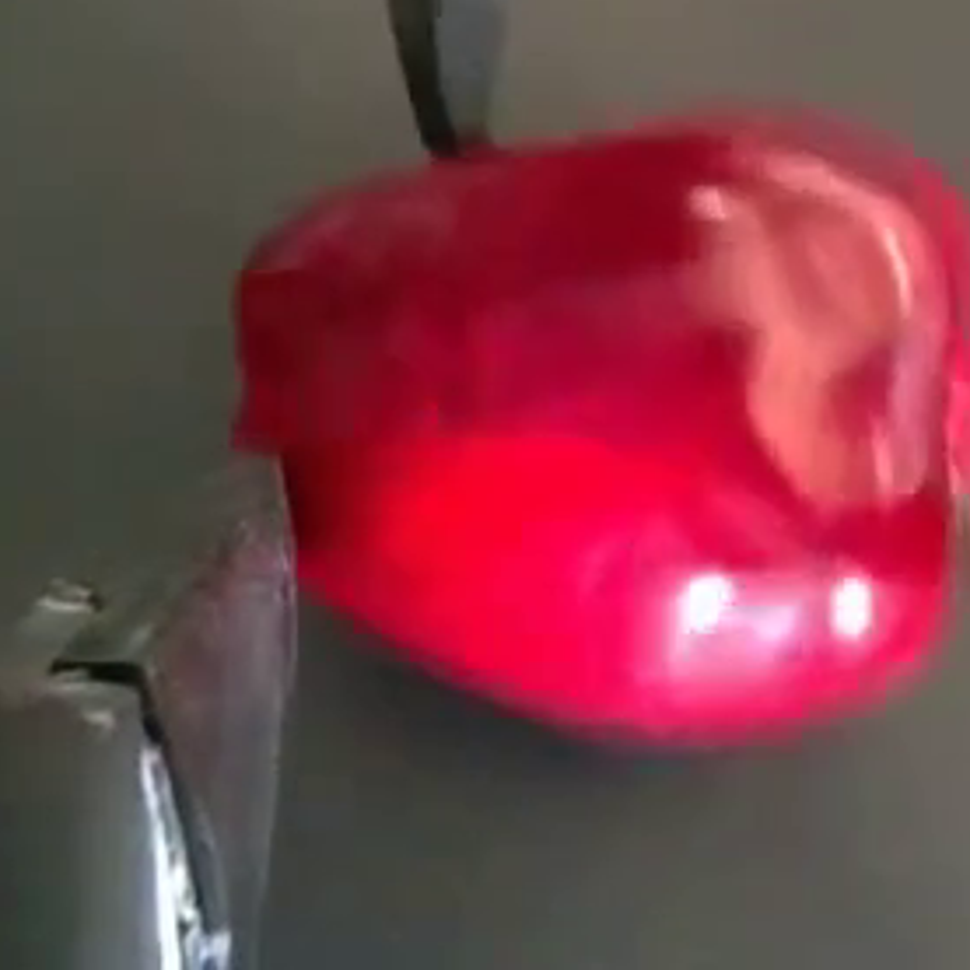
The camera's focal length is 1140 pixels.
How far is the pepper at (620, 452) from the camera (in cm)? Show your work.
Physical size ≈ 6.2 cm
Edge pixels: (579, 141), (659, 742)
Apparent size = √((659 − 579)² + (742 − 141)²) = 606 px
Distance = focal length × physical size / apparent size = 1140 × 6.2 / 606 = 11.7 cm
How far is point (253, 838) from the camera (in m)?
0.086
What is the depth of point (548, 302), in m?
0.111
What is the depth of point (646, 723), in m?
0.115
